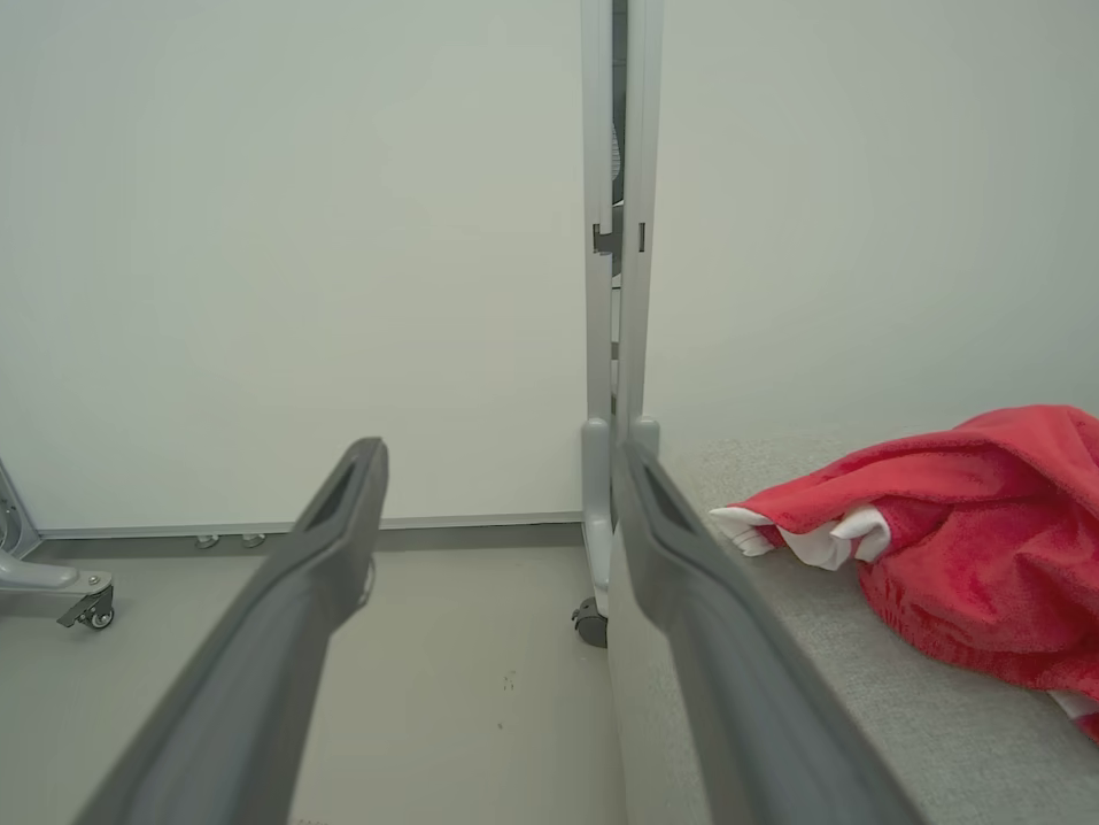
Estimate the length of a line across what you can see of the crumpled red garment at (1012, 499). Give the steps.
Actual size ≈ 12.6 cm
Opposite edges: (929, 656), (1063, 406)
Size in the image = √((1063 - 929)² + (656 - 406)²) = 284 px
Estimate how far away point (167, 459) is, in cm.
87.2
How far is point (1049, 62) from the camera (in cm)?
57.5
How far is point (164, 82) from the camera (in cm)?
64.9
